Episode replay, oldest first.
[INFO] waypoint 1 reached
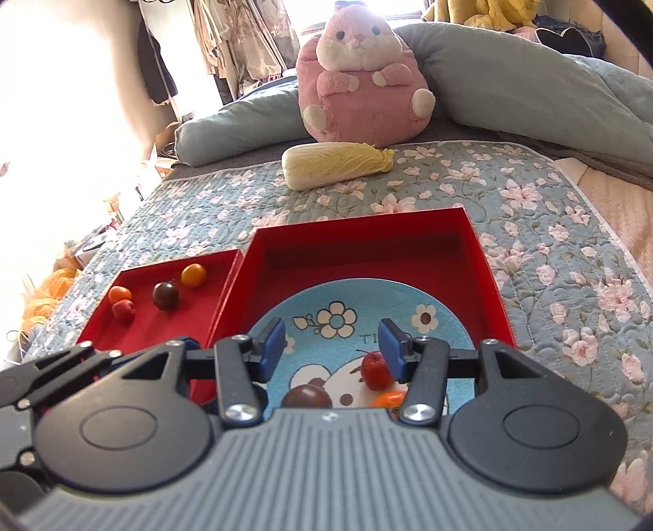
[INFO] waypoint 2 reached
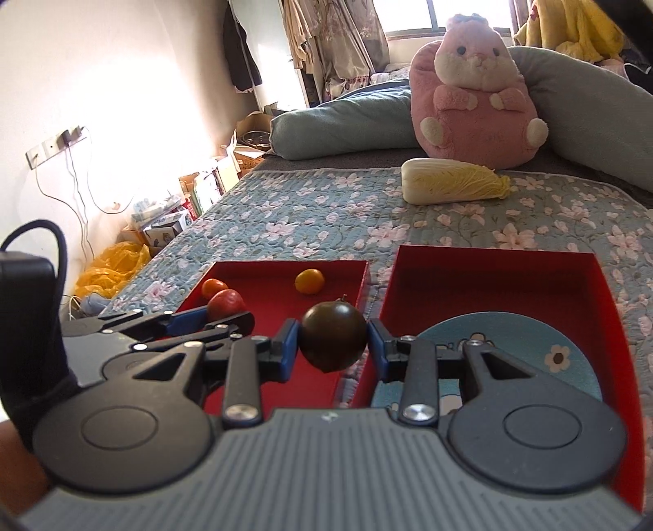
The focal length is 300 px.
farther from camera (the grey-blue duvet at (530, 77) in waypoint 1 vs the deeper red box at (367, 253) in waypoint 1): grey-blue duvet
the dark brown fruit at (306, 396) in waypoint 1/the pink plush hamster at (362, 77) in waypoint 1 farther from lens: pink plush hamster
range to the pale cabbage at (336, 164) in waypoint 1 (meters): 0.516
